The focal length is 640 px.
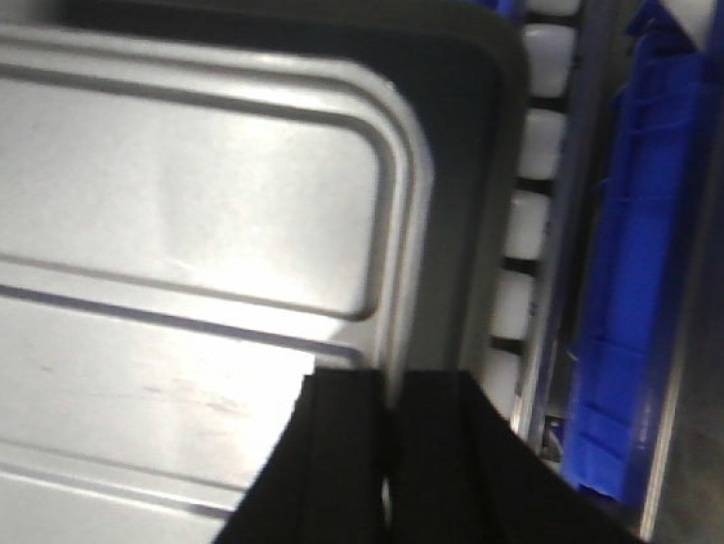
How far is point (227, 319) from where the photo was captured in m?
0.138

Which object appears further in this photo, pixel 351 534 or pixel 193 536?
pixel 193 536

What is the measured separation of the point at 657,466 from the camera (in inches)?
9.81

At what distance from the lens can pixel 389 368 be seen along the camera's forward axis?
0.119 m

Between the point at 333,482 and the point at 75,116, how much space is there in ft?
0.309

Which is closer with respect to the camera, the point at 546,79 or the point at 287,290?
the point at 287,290

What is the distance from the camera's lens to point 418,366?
0.217 meters

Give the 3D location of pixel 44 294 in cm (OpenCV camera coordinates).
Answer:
(-6.9, 0.5, 14.2)

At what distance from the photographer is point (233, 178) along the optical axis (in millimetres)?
133

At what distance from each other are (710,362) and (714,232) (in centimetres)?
4.9

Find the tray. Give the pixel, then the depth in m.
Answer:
(171, 214), 0.135 m

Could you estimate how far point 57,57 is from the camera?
0.128 m

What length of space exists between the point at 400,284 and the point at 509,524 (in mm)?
64

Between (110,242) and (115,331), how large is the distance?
0.065 feet

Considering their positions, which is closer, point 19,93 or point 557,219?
point 19,93

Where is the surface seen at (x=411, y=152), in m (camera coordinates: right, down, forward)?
(0.010, -0.024, 0.125)

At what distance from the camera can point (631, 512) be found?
0.260m

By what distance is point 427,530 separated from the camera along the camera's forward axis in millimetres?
77
